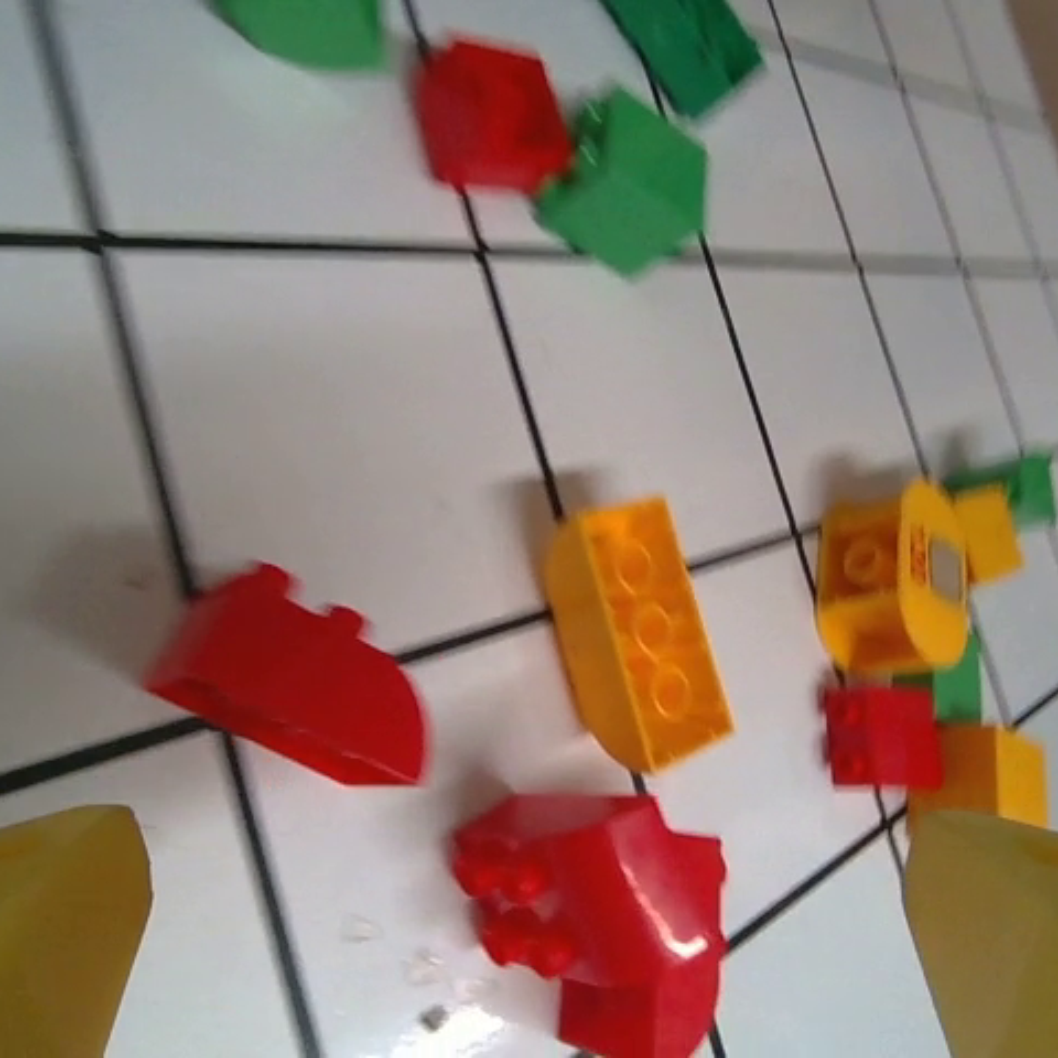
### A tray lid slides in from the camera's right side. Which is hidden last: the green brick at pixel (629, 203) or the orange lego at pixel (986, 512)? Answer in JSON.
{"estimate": "the green brick"}

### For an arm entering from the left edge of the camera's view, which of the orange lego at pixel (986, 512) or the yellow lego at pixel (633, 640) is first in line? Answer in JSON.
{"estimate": "the yellow lego"}

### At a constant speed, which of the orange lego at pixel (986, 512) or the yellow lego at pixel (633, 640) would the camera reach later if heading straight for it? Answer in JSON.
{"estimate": "the orange lego"}

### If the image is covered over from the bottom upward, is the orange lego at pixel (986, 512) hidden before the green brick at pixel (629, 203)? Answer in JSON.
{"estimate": "yes"}

